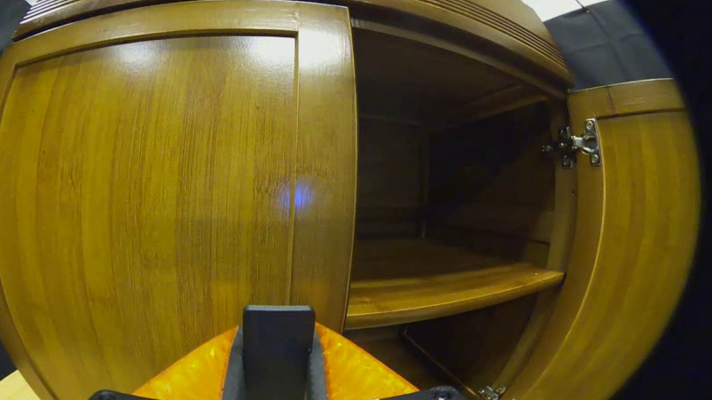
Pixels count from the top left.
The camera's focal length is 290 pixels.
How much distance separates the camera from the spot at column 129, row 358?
The distance between the lens and the spot at column 129, row 358 is 0.111 metres.
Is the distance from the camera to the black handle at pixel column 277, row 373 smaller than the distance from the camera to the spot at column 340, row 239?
yes
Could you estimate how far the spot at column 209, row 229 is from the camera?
The image puts the spot at column 209, row 229 at a depth of 0.129 metres.
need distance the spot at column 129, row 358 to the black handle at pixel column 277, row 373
The actual distance between the spot at column 129, row 358 and the black handle at pixel column 277, row 373 is close to 0.109 metres.
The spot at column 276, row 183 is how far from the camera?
The distance from the camera to the spot at column 276, row 183 comes out to 0.140 metres.
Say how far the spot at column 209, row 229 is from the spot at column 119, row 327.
The distance separating the spot at column 209, row 229 and the spot at column 119, row 327 is roughly 0.098 metres.
